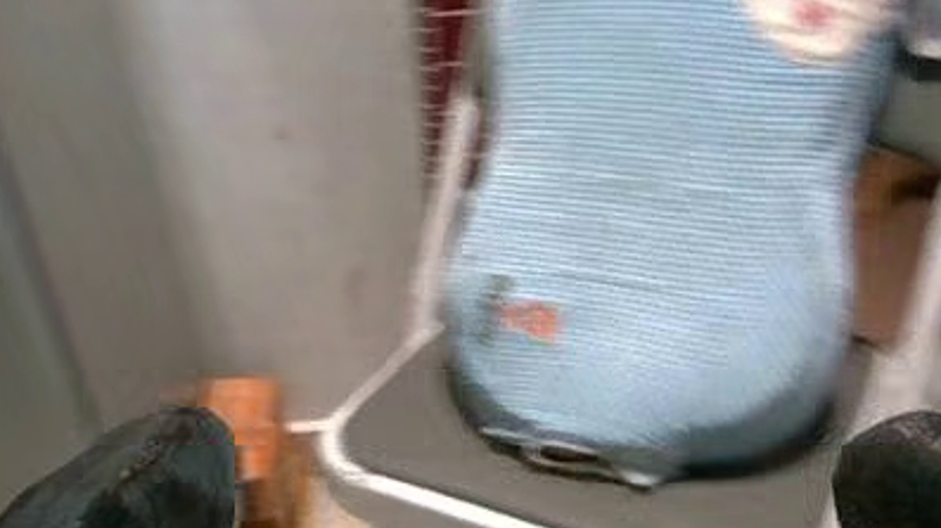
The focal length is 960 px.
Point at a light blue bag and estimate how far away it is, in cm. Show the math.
Location: (690, 10)
Opposite edges: (492, 129), (851, 181)
Size in pixels = √((851 − 492)² + (181 − 129)²) = 363 px
Physical size ≈ 26.3 cm
Distance from the camera = focal length × physical size ÷ size in pixels = 960 × 26.3 ÷ 363 = 69.6 cm
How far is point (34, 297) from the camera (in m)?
0.644
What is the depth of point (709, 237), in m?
0.667
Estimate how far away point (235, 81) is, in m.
0.979
